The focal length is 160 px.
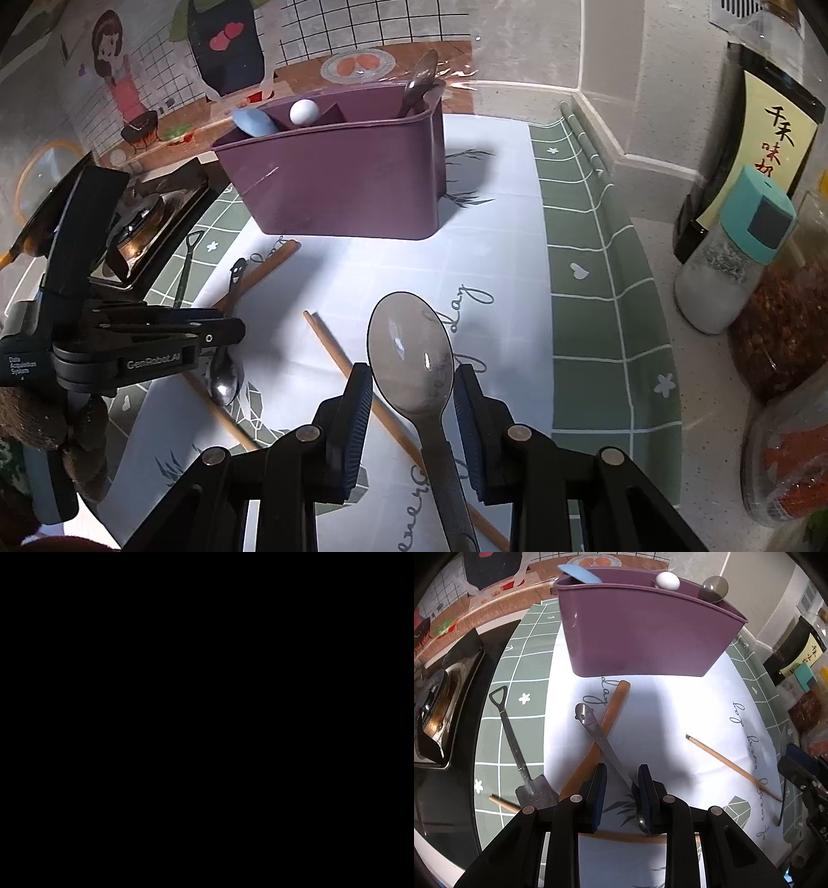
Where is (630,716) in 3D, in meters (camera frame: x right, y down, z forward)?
(0.009, -0.010, 0.155)

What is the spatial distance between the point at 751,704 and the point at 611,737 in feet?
0.740

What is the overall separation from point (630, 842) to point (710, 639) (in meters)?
0.205

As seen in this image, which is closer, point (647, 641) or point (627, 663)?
point (647, 641)

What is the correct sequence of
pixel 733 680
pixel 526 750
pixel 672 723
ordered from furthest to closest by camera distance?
pixel 733 680 > pixel 672 723 > pixel 526 750

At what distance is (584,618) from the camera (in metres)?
0.100

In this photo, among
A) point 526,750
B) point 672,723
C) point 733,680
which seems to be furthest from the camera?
point 733,680

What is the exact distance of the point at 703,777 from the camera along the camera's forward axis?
135 mm

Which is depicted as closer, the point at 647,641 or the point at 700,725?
the point at 647,641

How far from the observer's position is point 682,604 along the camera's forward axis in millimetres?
92

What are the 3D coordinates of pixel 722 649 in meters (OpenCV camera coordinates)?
(0.117, -0.090, 0.142)

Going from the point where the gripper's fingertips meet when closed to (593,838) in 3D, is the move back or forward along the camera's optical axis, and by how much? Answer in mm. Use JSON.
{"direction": "back", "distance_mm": 26}

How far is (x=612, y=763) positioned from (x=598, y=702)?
0.204 feet

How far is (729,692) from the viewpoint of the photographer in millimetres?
190

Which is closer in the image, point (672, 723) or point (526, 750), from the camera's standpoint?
point (526, 750)

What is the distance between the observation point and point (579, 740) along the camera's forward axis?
0.139 metres

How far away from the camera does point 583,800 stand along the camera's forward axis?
0.078 meters

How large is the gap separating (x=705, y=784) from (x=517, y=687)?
0.227m

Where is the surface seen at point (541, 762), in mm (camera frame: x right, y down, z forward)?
(-71, 31, 126)

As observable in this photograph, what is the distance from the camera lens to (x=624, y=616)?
0.103 meters

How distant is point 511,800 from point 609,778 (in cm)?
9.3

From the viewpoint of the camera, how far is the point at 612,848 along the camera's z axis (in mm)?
103

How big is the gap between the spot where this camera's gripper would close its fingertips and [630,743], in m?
0.025

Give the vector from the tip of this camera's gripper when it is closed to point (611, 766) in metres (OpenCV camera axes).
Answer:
(-0.009, -0.001, 0.001)

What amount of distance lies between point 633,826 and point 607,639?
16.1 centimetres

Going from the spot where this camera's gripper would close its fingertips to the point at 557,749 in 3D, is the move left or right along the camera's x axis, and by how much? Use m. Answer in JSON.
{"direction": "left", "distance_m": 0.057}

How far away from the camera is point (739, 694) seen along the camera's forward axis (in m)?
0.193
